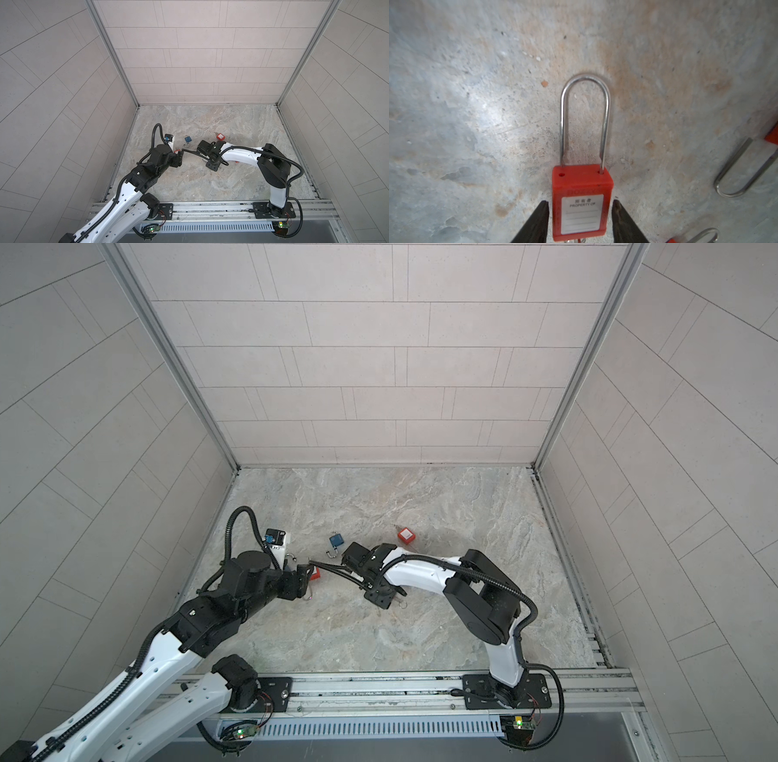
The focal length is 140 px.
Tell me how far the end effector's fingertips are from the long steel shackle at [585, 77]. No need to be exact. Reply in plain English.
Approximately 82 mm.
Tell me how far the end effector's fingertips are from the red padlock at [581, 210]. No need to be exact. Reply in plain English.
Approximately 8 mm.
